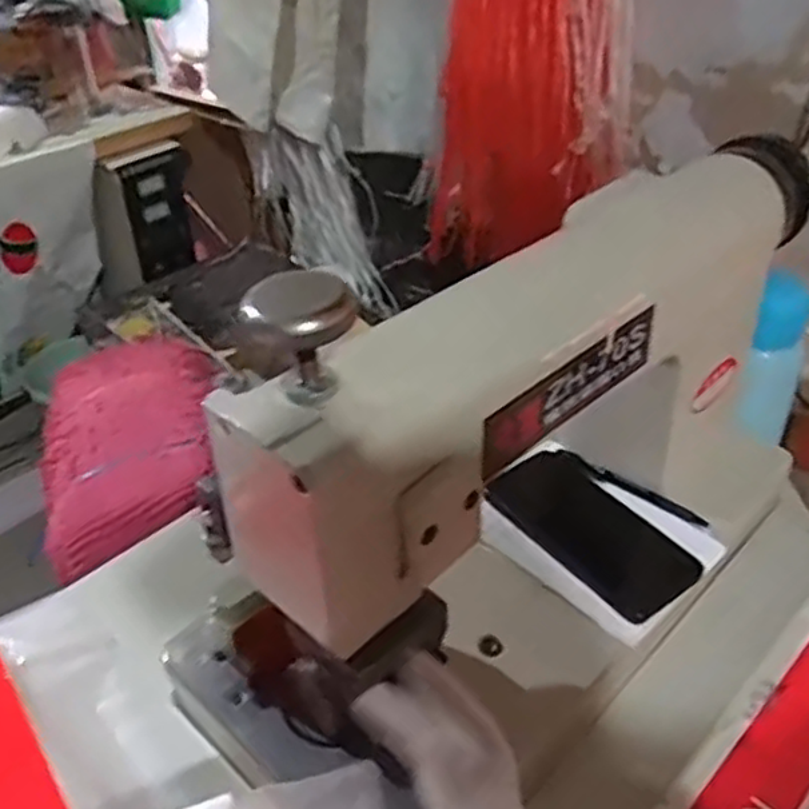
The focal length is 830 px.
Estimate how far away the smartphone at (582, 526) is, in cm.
65.3
